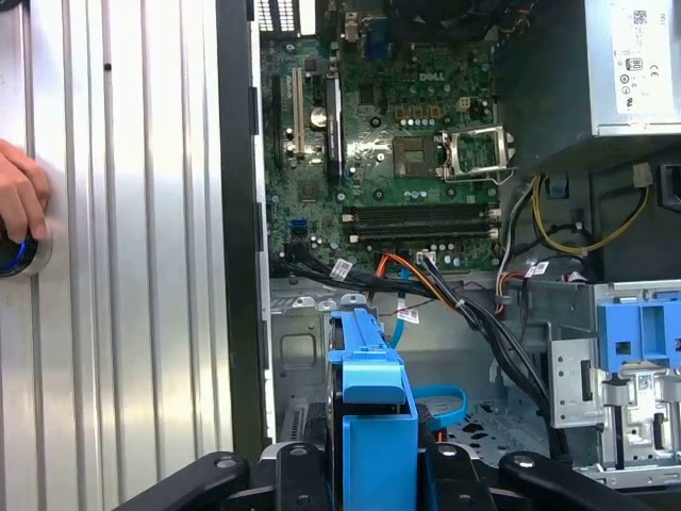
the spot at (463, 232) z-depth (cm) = 42.5
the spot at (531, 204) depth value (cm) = 44.2
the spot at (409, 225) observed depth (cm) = 42.7
